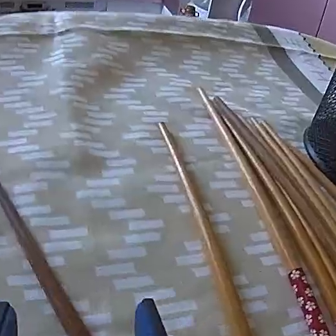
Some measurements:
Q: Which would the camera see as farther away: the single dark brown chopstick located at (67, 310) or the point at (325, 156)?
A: the point at (325, 156)
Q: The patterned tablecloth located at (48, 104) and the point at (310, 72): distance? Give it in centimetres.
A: approximately 25.3 cm
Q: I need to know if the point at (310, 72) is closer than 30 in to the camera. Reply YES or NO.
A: YES
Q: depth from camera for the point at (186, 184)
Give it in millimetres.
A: approximately 198 mm
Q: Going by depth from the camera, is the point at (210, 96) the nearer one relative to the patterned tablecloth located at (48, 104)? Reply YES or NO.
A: NO
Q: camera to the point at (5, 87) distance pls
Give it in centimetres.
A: approximately 23.0 cm
